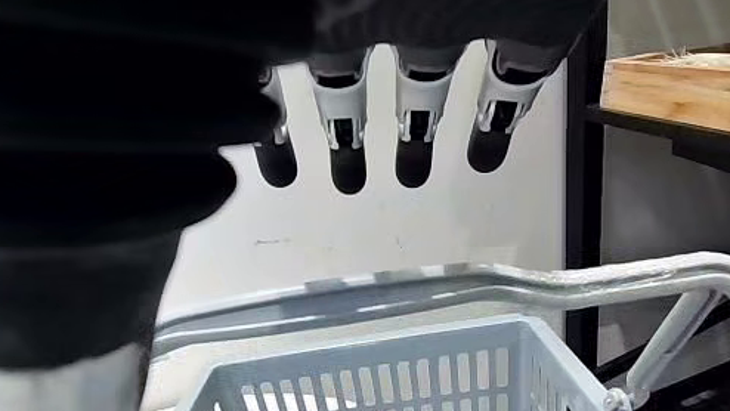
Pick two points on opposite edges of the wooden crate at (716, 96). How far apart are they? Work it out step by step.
Actual size ≈ 7.4 cm
Endpoints: (712, 129), (720, 69)
Apparent size = √((720 - 712)² + (129 - 69)²) = 61 px
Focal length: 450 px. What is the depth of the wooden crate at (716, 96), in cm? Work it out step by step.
Depth = focal length × actual size / apparent size = 450 × 7.4 / 61 = 54.6 cm
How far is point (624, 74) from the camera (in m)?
0.690
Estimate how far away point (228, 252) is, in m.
0.696
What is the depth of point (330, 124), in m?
0.163
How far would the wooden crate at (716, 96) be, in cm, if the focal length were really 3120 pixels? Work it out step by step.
Depth = focal length × actual size / apparent size = 3120 × 7.4 / 61 = 378.5 cm
